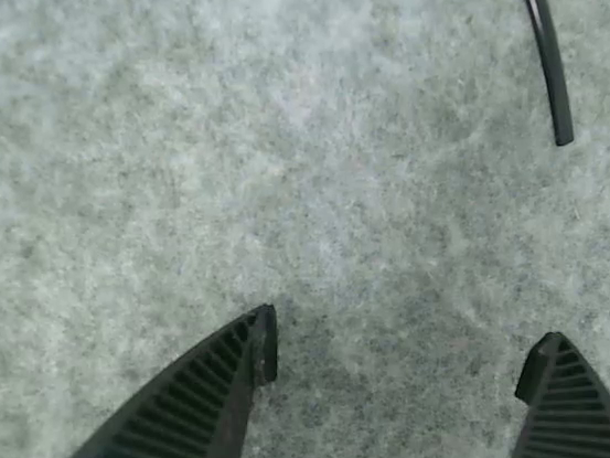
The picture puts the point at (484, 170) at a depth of 151 millimeters.
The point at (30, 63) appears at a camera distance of 126 millimeters.
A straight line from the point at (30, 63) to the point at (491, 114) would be 128 millimeters long.
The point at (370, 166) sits 143 millimeters from the camera.
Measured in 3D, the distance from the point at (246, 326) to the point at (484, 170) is 87 millimeters.
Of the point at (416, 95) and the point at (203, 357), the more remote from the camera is the point at (416, 95).
